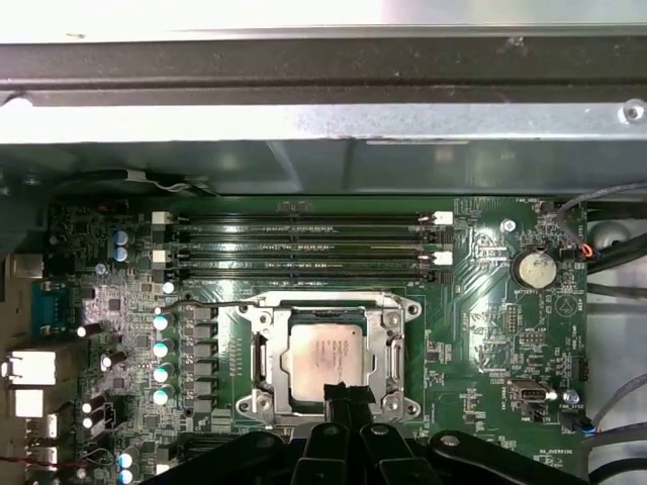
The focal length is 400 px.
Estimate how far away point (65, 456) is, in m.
0.219
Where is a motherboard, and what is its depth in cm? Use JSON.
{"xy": [212, 312], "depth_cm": 22.2}
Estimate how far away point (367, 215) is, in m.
0.220
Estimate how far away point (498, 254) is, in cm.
22.0
